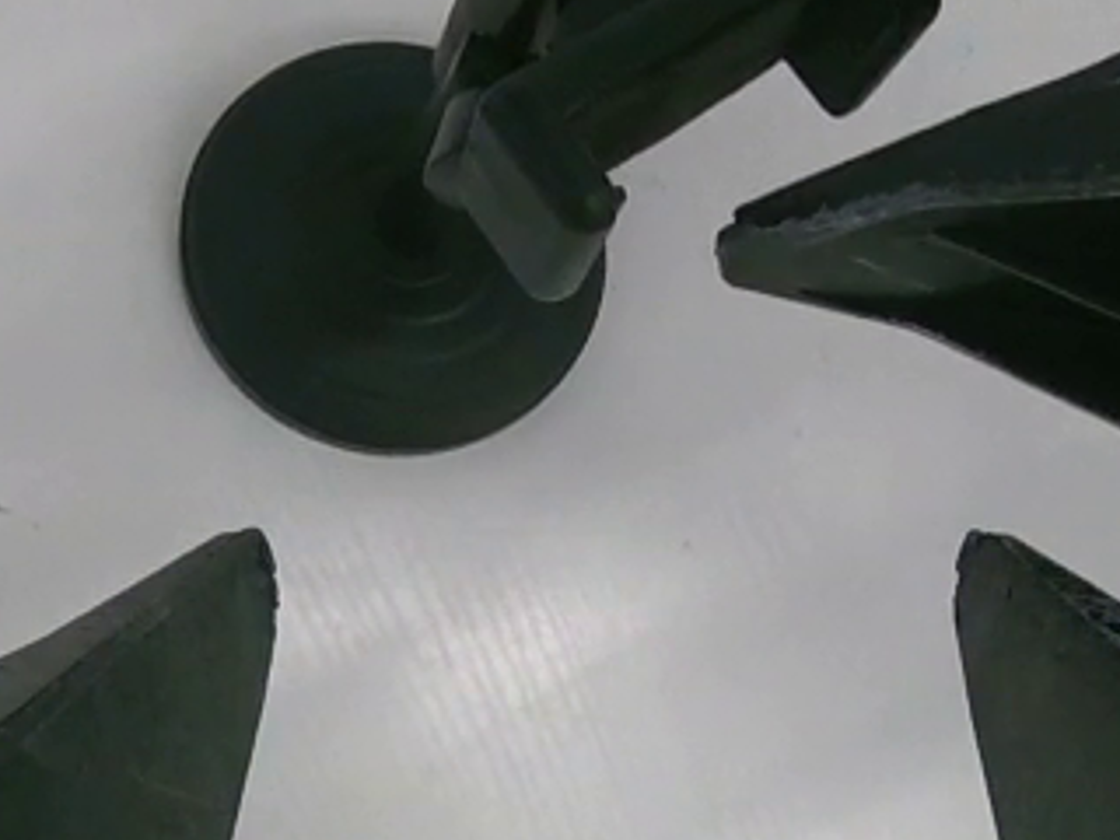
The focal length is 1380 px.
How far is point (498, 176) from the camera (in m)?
0.190
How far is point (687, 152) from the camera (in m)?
0.401
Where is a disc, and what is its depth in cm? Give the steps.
Position in the image: (358, 306)
Opposite edges: (238, 103), (502, 425)
Size in pixels = √((502 − 238)² + (425 − 103)²) = 416 px
Actual size ≈ 10.8 cm
Distance = focal length × actual size ÷ size in pixels = 1380 × 10.8 ÷ 416 = 35.8 cm
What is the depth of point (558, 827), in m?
0.353
